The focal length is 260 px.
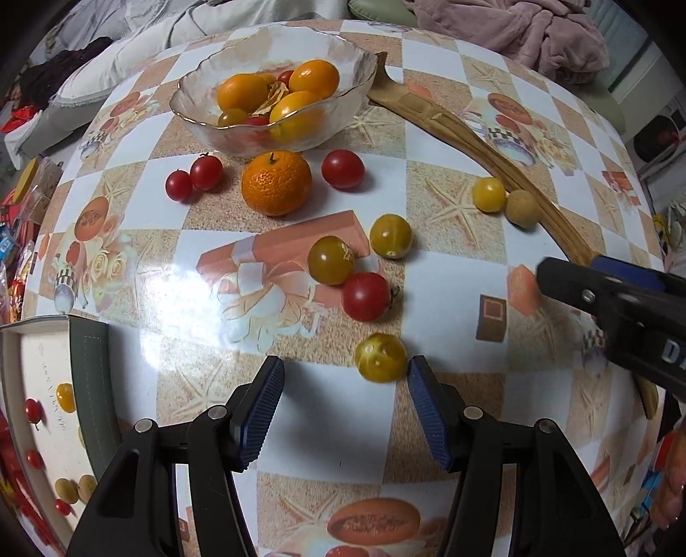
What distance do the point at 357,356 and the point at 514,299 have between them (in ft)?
0.328

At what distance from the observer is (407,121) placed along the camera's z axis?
16.0 cm

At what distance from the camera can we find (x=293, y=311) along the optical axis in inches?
5.12

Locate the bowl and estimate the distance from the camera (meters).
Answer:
(275, 88), 0.132 meters

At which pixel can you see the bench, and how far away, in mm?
(142, 142), 154 mm

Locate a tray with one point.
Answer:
(88, 377)

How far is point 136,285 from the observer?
129 millimetres

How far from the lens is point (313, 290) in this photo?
13.2 cm

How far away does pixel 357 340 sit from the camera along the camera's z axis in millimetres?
128

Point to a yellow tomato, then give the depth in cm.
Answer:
(380, 358), 10.8 cm

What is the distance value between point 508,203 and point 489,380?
0.351 feet

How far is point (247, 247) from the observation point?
135mm

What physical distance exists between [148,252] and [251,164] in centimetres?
8.8

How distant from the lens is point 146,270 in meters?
0.131

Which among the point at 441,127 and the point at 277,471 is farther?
the point at 441,127

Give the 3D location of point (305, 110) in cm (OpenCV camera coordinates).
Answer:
(-1.9, -8.5, 10.1)

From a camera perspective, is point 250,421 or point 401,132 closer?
point 250,421

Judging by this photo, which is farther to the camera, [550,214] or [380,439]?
[550,214]

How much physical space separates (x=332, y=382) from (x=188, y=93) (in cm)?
20.0

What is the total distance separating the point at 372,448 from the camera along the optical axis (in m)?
0.117

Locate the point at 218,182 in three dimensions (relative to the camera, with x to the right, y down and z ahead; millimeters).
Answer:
(-80, -70, 144)

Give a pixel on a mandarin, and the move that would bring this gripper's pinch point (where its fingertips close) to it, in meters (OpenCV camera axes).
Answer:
(277, 182), offset (-0.032, -0.087, -0.016)
